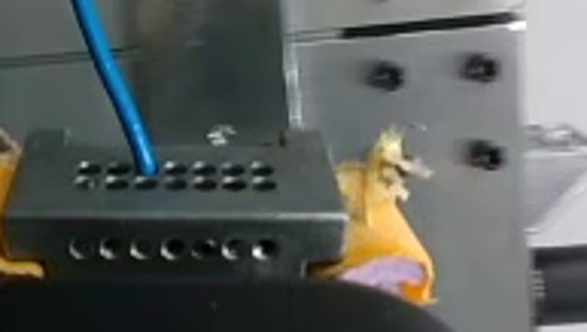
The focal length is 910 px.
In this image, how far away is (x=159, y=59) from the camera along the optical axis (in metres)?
0.305

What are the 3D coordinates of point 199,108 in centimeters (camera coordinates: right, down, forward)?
(-3.2, -2.0, 30.9)

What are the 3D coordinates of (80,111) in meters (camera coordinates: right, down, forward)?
(-0.074, -0.019, 0.311)

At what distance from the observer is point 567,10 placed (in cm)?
34.4

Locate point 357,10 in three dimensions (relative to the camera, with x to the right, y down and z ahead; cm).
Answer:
(2.1, -5.2, 30.8)

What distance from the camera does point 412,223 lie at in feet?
1.073

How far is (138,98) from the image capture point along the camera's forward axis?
0.308 meters

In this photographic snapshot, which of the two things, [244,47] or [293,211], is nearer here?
[293,211]

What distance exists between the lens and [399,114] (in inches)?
12.49

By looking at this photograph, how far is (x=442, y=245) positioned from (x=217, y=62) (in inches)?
4.01

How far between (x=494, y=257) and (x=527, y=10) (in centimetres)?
9.0

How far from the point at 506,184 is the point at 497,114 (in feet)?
0.081

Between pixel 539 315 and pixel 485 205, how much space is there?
6.8cm

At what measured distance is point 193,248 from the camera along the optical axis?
114 mm

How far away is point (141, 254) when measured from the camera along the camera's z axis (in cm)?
11.4

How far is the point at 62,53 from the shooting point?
30.6cm

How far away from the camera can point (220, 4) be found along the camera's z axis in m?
0.301

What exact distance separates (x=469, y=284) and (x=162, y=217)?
9.36 inches

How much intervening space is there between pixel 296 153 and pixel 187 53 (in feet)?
0.609
